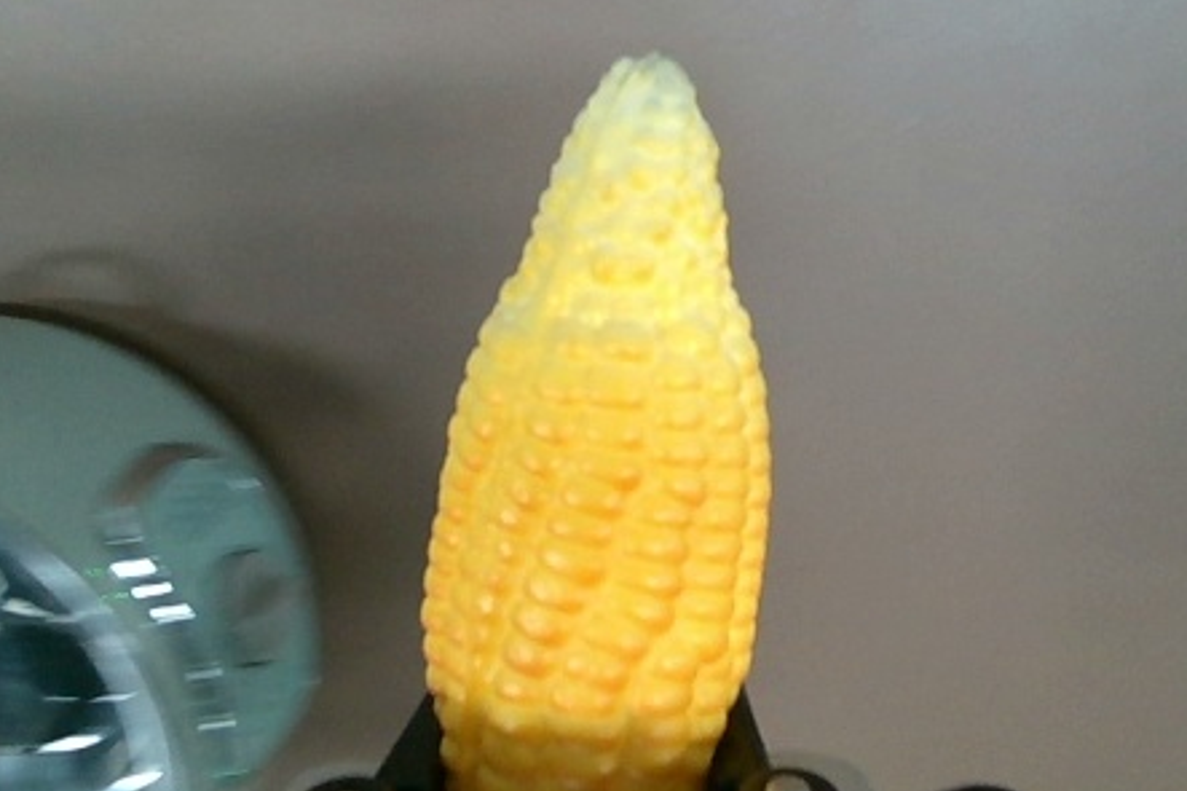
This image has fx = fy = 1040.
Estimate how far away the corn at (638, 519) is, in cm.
11.9
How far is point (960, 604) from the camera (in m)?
0.449
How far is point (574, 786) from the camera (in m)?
0.112
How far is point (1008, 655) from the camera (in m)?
0.456
